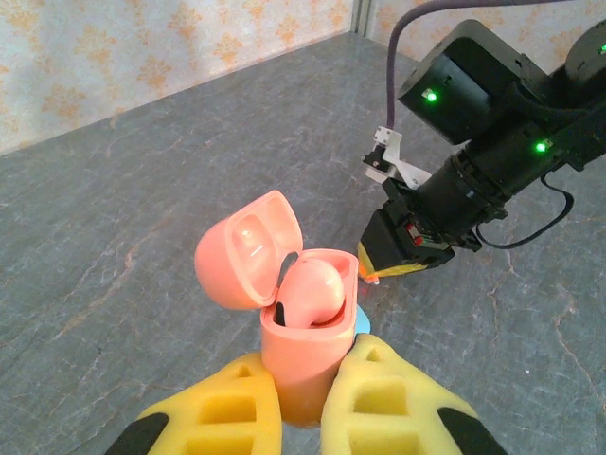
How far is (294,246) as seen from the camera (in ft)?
0.357

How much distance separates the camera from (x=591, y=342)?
0.359 metres

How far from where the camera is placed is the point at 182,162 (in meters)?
0.511

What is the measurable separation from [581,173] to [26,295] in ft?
2.336

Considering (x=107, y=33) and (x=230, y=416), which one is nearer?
(x=230, y=416)

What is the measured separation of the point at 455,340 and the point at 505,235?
165mm

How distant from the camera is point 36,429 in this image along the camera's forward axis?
29.4 centimetres

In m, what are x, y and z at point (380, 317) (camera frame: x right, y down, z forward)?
(0.081, 0.088, 0.369)

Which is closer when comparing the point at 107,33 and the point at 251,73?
the point at 107,33

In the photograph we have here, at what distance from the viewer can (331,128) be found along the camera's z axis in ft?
1.893

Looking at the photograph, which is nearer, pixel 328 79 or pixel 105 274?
pixel 105 274

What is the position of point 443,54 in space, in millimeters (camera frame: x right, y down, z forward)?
(96, -114, 243)

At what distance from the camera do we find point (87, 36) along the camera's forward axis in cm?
50.8

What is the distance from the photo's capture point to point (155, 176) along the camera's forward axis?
49.0 centimetres

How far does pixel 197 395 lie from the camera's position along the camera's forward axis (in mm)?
71

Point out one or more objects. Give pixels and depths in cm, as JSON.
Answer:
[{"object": "tabletop", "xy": [142, 208], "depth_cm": 45.3}, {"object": "coral charging case", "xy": [301, 353], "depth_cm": 7.8}, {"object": "coral earbud", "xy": [312, 289], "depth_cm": 8.4}]

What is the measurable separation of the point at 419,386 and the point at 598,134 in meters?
0.234

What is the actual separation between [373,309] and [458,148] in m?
0.316
